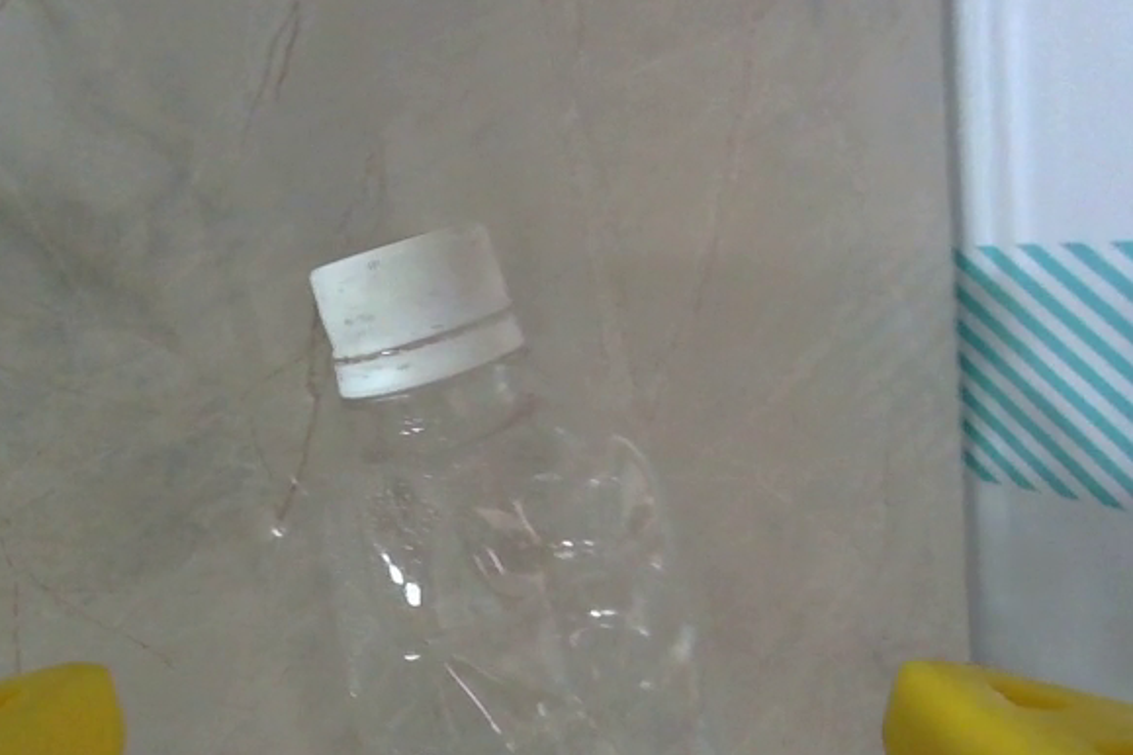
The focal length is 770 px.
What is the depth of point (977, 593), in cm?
29.3
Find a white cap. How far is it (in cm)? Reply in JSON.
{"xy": [417, 308], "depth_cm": 11.2}
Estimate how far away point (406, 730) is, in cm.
16.7
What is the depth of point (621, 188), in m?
0.174
